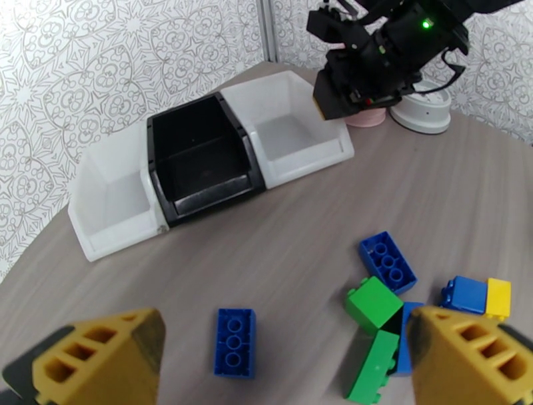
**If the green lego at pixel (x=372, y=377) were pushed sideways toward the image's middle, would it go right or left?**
Left.

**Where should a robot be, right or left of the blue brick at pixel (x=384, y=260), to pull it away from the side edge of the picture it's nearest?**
Left.

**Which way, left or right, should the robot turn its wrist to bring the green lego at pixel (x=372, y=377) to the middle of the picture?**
Right.

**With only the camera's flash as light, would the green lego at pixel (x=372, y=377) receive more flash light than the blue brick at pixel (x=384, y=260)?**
Yes.

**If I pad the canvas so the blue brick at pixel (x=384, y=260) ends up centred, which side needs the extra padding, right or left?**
Right.

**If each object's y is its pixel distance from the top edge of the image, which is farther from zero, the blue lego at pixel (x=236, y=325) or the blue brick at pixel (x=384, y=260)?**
The blue lego.

